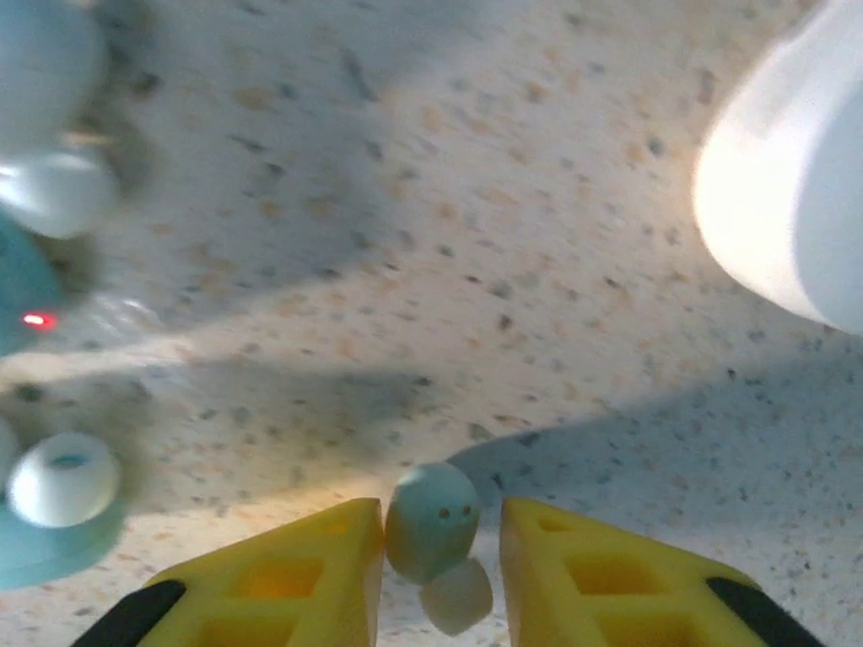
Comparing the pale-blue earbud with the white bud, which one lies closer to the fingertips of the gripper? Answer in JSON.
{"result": "pale-blue earbud"}
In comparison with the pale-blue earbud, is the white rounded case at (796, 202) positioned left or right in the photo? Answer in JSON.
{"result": "right"}
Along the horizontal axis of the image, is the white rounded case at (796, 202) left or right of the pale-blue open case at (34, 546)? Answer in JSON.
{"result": "right"}
